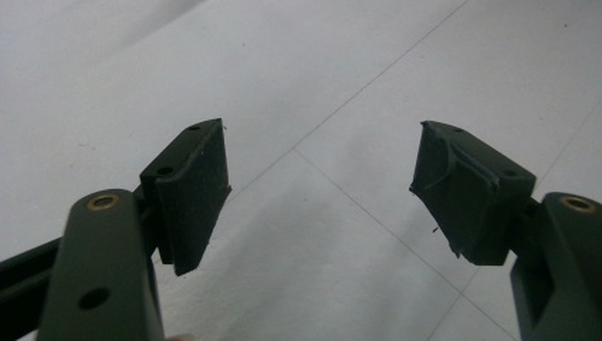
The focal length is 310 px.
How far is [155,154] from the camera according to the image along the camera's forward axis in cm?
15.0

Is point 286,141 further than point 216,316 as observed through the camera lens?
Yes

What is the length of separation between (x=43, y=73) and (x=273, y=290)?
182 millimetres

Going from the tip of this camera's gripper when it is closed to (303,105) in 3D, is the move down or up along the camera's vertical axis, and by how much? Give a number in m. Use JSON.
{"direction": "up", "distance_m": 0.029}

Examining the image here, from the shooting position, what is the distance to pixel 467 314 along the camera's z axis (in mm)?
113

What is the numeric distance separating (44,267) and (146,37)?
0.165 metres

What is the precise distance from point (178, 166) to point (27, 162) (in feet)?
0.399

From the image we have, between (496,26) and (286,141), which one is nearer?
(286,141)

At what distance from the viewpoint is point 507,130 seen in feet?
0.495

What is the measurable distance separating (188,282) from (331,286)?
57 mm

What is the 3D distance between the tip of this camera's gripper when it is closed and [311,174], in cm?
3.5

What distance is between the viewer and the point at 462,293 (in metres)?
0.117

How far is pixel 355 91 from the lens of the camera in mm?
165

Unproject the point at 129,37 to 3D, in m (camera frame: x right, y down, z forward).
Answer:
(-0.106, -0.083, 0.190)

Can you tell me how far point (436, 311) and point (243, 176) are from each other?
96 mm

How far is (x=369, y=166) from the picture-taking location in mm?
144

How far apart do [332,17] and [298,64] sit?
4.5 centimetres

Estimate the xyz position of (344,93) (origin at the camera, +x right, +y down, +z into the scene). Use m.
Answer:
(0.023, -0.041, 0.164)

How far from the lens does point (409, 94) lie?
16.3 centimetres

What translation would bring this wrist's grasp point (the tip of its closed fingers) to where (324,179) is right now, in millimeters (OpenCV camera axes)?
(6, 9, 33)

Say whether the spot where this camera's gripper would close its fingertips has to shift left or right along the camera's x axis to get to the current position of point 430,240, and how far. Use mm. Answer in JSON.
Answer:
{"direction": "right", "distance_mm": 49}

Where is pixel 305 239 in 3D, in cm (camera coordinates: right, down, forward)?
(0.2, 2.9, 12.8)

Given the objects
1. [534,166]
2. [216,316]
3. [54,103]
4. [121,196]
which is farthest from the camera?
[54,103]

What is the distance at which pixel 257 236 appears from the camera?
0.425ft

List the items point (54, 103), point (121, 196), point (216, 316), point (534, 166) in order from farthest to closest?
point (54, 103) → point (534, 166) → point (216, 316) → point (121, 196)

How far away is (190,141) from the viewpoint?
0.094 m

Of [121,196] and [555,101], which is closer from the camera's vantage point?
[121,196]
